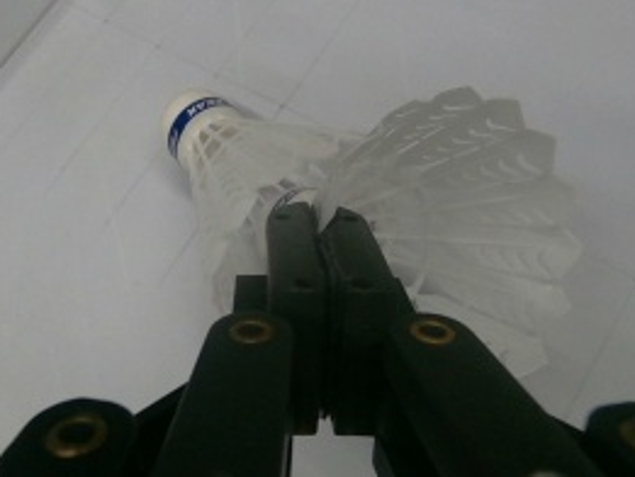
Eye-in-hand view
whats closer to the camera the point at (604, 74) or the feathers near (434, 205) It's the feathers near (434, 205).
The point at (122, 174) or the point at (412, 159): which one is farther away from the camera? That would be the point at (122, 174).
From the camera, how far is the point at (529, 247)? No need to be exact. About 138mm.
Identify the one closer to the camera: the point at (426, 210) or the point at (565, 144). The point at (426, 210).
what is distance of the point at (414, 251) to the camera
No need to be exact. The point at (414, 251) sits about 139mm away.
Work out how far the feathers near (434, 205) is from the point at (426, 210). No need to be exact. Looks like 2mm.
